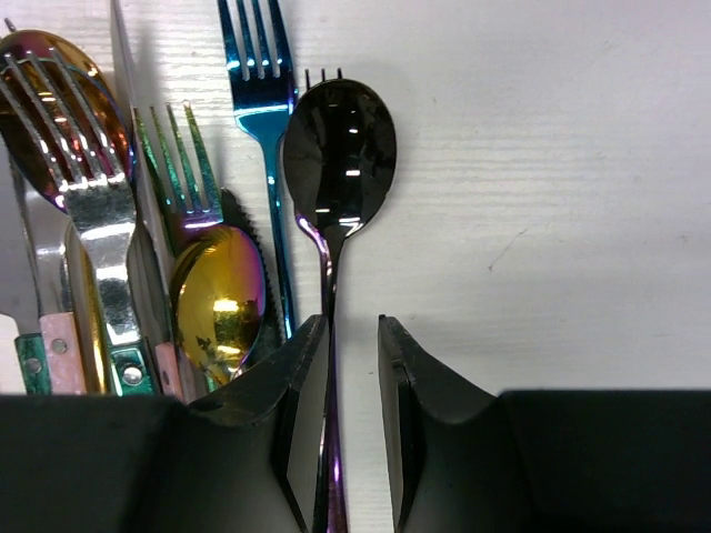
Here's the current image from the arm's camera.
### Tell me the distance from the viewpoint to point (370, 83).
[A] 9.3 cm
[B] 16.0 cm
B

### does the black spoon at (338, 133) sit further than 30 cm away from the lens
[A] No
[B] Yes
A

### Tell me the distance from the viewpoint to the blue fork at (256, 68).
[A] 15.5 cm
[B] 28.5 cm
A

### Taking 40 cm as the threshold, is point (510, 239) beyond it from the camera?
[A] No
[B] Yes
A

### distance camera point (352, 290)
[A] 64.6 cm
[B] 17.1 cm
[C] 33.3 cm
B

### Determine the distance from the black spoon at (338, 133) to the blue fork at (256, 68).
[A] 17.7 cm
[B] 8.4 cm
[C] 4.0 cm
C

